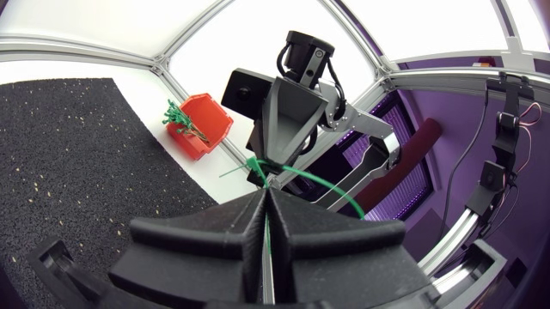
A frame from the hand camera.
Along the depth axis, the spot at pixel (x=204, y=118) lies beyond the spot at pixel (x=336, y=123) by 380 millimeters.
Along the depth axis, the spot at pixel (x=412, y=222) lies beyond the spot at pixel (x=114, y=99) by 2263 millimeters.
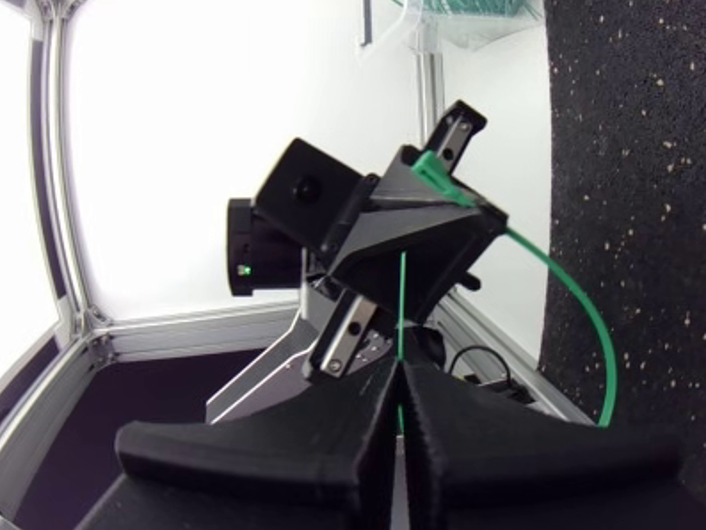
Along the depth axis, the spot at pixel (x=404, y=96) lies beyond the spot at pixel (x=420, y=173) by 611 millimeters.
